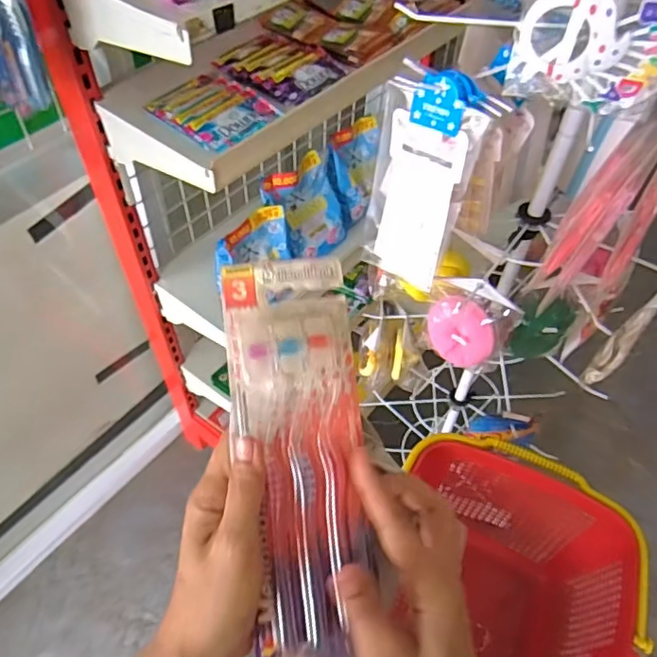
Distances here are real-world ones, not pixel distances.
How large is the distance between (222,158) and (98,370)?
0.98m

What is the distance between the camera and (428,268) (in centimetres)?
64.4

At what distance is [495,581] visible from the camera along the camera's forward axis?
79.2cm

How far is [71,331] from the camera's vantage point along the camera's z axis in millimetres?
1444

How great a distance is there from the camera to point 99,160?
86.0cm

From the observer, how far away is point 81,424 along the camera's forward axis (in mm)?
1491

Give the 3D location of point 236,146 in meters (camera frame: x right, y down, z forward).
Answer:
(-0.113, -0.223, 0.715)

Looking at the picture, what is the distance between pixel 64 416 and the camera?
57.66 inches

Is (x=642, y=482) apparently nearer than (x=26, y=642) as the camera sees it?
No

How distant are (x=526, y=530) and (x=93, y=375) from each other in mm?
1156

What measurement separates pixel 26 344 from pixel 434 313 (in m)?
1.09

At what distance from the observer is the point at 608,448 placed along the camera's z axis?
5.112ft

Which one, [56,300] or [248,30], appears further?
[56,300]

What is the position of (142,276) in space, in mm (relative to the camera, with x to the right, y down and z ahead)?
(-338, -93, 1040)

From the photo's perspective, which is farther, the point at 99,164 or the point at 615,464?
the point at 615,464

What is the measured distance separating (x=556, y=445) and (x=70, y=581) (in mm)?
1346

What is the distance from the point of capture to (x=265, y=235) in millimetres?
938

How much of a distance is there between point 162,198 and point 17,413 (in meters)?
0.73

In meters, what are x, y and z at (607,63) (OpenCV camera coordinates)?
(0.200, -0.189, 0.419)

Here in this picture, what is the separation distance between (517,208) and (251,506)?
0.58 m

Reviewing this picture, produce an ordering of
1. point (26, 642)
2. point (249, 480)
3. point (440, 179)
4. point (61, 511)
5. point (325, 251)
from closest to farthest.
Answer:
point (249, 480), point (440, 179), point (325, 251), point (26, 642), point (61, 511)

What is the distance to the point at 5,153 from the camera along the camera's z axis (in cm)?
83.2

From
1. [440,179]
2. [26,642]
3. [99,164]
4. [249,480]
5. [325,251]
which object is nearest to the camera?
[249,480]
